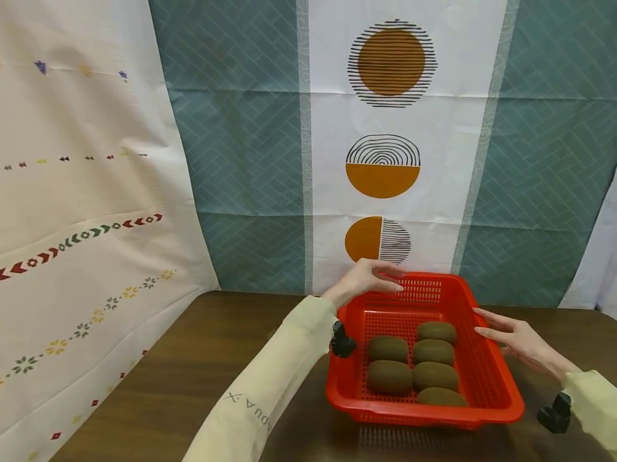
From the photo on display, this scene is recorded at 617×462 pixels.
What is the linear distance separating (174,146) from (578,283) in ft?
2.993

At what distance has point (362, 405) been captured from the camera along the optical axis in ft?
1.300

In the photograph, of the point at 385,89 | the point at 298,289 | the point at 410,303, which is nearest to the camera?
the point at 385,89

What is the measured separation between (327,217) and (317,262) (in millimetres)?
136

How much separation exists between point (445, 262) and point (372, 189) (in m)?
0.257

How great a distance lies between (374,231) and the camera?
0.668m

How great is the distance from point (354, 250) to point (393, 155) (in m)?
0.252

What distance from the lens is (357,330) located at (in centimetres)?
63.2

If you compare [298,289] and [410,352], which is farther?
[298,289]

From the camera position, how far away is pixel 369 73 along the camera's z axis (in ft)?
1.777

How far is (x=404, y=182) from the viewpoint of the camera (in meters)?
0.615

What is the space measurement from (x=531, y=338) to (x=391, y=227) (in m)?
0.340

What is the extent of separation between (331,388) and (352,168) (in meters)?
0.447

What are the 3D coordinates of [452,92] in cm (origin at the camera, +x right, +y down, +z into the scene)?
(26.4, -28.3, 52.8)

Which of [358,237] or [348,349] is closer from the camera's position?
[348,349]

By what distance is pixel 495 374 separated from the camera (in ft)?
1.391

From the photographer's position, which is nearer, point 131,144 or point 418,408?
point 418,408

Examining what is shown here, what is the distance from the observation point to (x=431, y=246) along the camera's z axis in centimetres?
65.8

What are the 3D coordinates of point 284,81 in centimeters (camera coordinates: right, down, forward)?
(-4.1, -29.4, 55.0)

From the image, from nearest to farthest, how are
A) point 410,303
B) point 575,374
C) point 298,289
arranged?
1. point 575,374
2. point 410,303
3. point 298,289

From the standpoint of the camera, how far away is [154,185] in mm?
640

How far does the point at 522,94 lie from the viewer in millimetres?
501

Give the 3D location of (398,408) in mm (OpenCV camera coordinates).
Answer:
(115, 255, 378)
